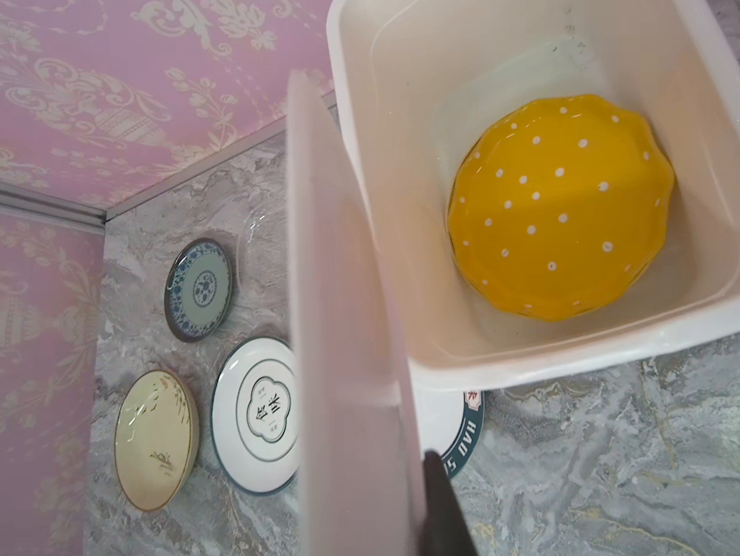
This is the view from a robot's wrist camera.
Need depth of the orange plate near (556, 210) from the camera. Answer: approx. 36.8 centimeters
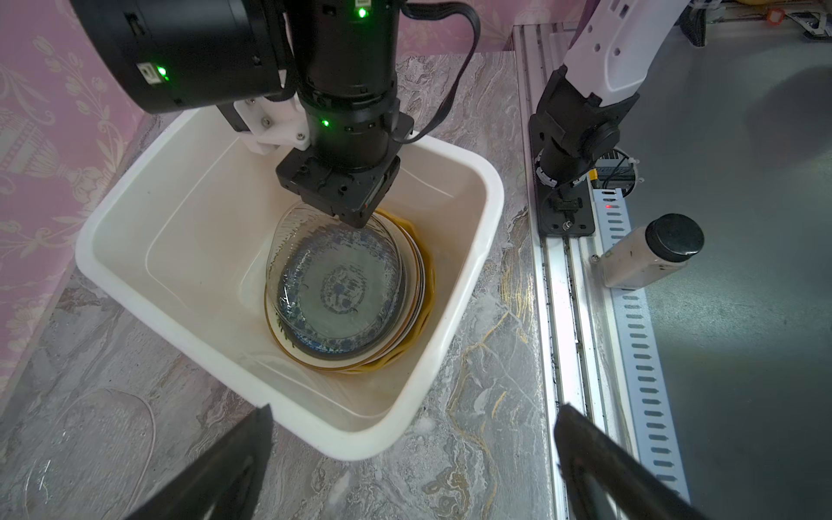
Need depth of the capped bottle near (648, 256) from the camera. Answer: approx. 28.8 centimeters
